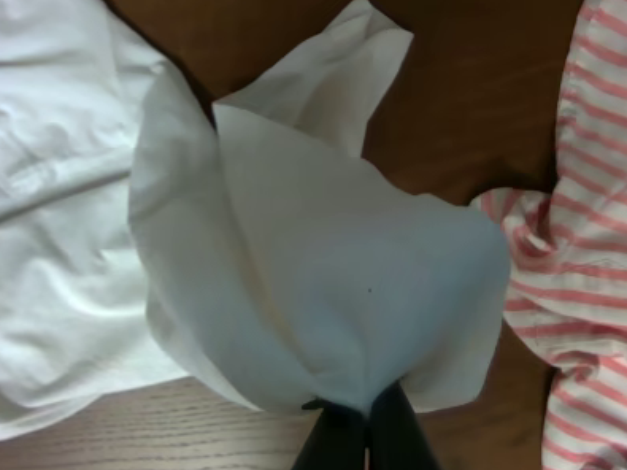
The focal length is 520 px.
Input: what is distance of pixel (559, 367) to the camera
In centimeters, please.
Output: About 39.0 centimeters.
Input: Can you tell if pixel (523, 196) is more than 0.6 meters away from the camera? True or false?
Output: False.
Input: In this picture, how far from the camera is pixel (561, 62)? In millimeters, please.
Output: About 376 millimeters.
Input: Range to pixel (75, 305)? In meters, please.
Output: About 0.363 meters.
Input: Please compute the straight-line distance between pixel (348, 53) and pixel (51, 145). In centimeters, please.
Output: About 20.8 centimeters.
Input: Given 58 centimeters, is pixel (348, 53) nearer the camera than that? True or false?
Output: True.
